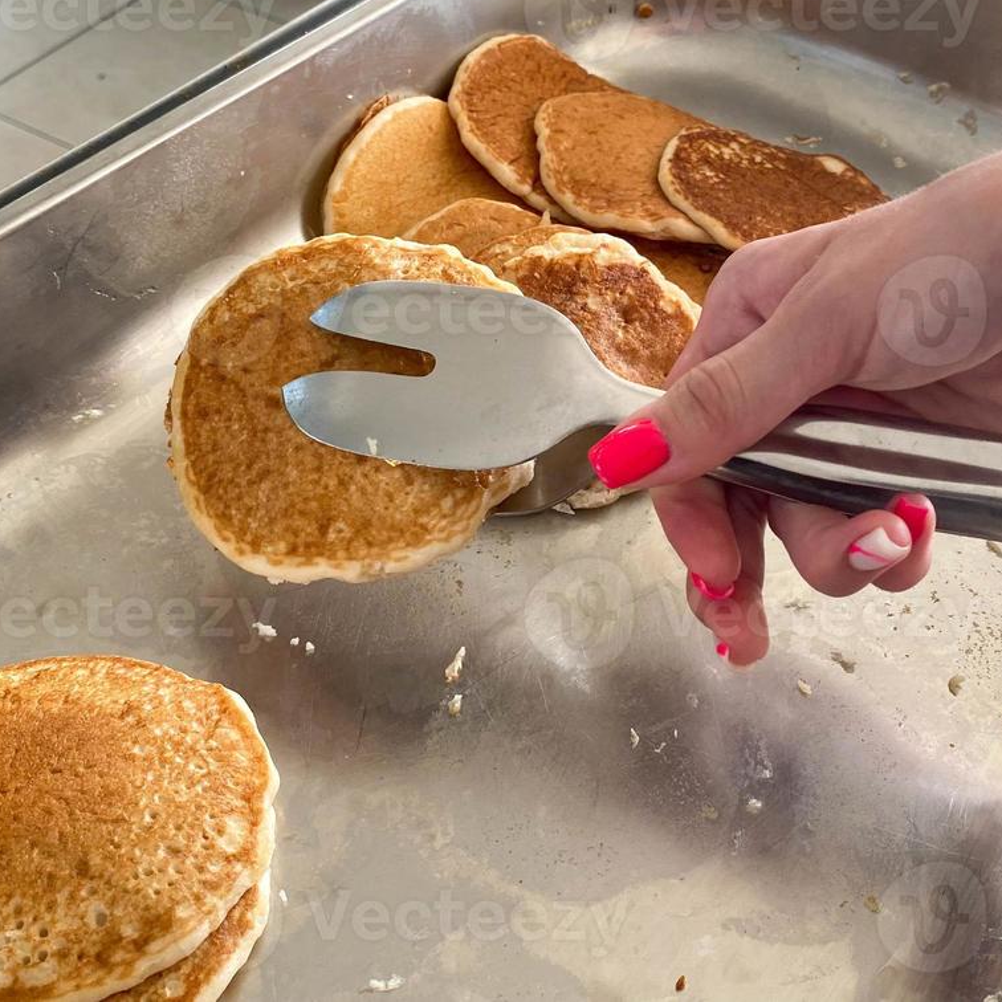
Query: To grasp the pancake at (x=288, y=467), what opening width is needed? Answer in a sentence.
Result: I'd say 9.1 cm.
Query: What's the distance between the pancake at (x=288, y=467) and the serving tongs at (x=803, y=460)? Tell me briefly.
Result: Roughly 13.0 cm in a straight line.
